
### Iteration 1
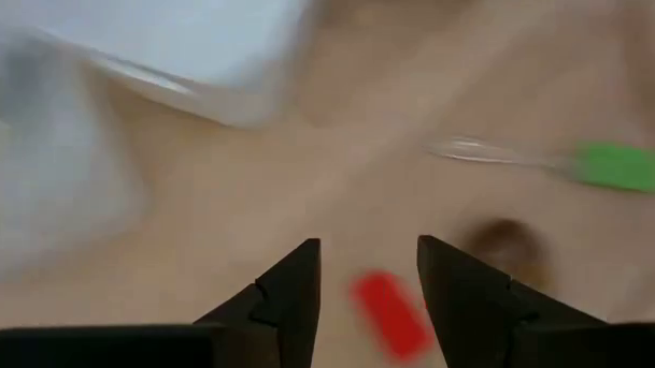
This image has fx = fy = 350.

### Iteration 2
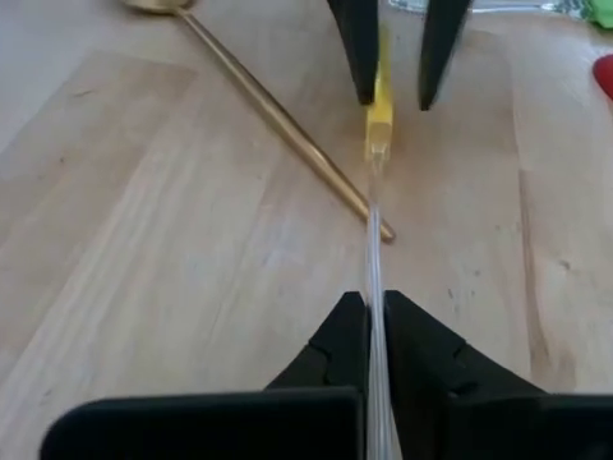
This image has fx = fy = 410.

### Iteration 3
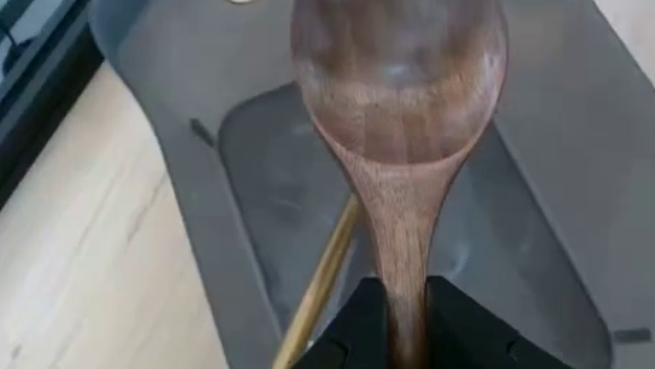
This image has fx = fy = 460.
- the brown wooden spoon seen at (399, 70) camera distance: 4.0 inches.
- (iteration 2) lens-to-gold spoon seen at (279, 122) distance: 6.5 inches.
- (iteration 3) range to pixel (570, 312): 6.4 inches.
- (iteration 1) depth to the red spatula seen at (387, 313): 8.9 inches.
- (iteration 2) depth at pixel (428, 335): 3.0 inches.
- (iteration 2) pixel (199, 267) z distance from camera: 5.1 inches.
